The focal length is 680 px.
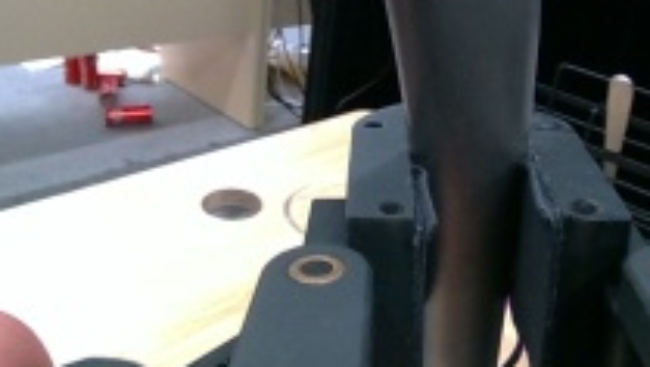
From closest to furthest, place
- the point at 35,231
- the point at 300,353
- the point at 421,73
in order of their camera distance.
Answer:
the point at 300,353 → the point at 421,73 → the point at 35,231

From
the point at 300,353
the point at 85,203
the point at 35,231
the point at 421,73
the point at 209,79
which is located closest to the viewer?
the point at 300,353

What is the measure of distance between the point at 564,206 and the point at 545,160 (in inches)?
0.53

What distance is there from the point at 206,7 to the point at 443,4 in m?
1.947

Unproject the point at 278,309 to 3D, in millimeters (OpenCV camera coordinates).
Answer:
(-4, 12, 66)

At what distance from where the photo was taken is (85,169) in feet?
6.261

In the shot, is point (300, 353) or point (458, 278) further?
point (458, 278)

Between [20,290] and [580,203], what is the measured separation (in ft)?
1.455

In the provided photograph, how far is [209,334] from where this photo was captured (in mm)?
435

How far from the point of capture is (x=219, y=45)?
7.342 ft

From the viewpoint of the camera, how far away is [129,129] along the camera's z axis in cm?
216.0

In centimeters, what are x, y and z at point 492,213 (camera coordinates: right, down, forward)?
(2.3, 0.4, 9.1)

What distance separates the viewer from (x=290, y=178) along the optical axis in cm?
61.5

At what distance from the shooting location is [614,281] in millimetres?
77

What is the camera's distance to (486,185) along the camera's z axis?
88 millimetres

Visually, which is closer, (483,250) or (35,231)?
(483,250)

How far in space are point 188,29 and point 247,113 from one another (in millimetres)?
405

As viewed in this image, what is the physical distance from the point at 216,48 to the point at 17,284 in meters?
1.884

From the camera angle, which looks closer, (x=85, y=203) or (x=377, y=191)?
(x=377, y=191)

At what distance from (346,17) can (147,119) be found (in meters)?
0.838

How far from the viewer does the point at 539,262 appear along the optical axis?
0.269ft

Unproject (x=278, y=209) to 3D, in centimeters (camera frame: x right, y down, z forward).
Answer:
(-3.6, 2.1, 56.5)

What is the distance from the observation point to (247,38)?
212.8 centimetres
